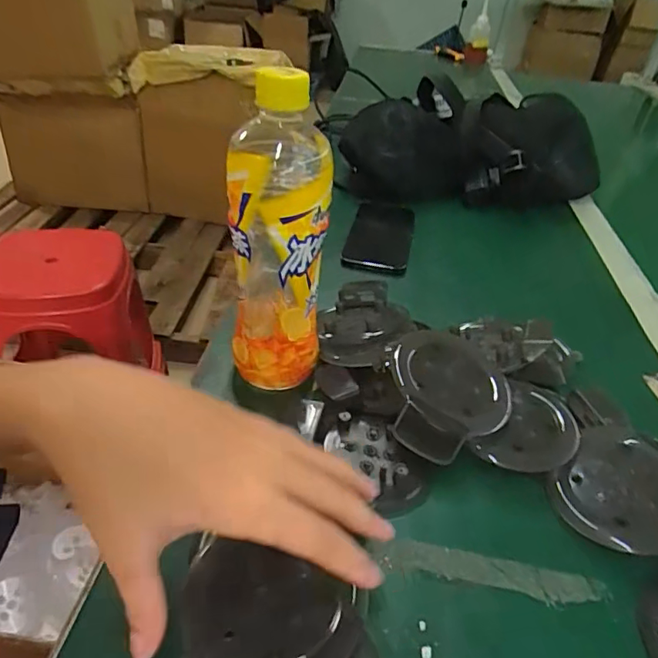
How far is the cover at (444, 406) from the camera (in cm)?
37.3
